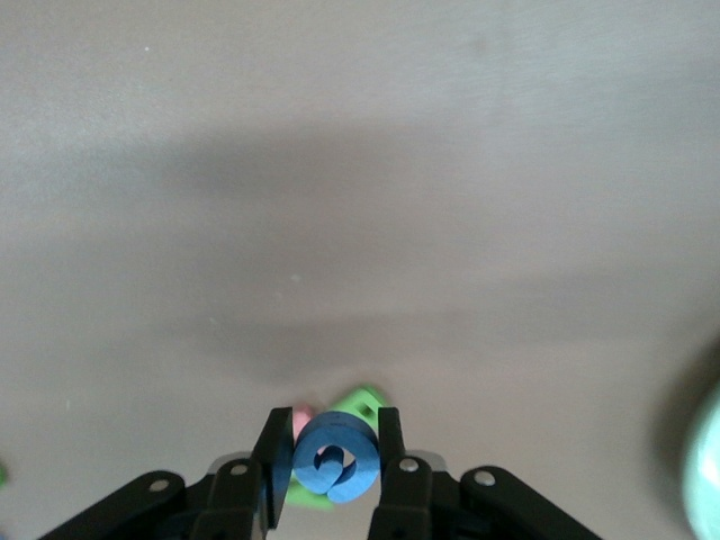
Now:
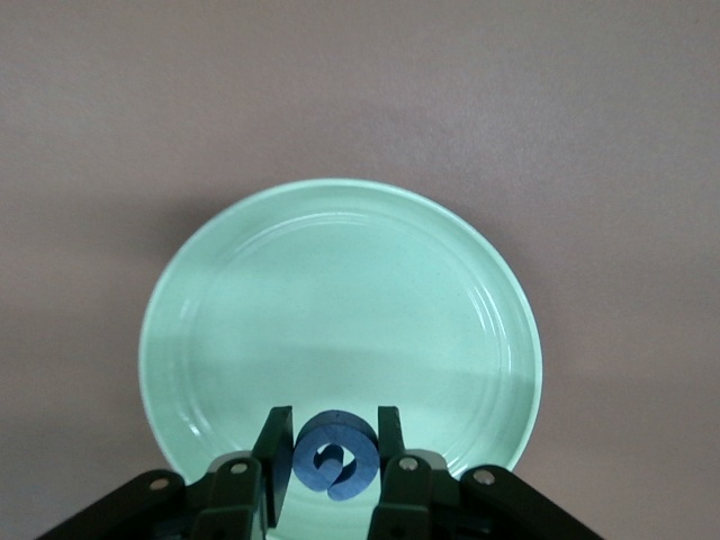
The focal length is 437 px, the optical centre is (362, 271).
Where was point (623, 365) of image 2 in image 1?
out of view
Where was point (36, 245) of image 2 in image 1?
[543, 389]
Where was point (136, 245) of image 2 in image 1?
[643, 371]
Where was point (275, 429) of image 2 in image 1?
on the gripper
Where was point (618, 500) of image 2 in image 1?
out of view
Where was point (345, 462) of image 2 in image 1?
moved
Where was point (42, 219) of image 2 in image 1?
[549, 367]
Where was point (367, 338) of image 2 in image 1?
out of view
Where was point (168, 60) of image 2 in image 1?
[689, 201]
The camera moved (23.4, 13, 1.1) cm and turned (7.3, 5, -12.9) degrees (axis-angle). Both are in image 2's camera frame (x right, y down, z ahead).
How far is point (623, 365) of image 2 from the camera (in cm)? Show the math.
Match in image 1: out of view, so can't triangulate
Estimated depth ~ 23.3 cm
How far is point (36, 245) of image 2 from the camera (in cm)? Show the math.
Match in image 1: (543, 389)
Lens distortion: small
Without the rotation = (543, 389) rotated by (-7.3, -5, 12.9) degrees = (470, 481)
Parallax in x = 470 - 36 = 434 px
Pixels from centre = 470 - 362 = 108 px
Depth = (focal length * move right - pixels from centre * move ahead) / parallax = (437 * 23.4 - 108 * 1.1) / 434 = (10225.8 - 118.8) / 434 = 10107 / 434 = 23.3 cm
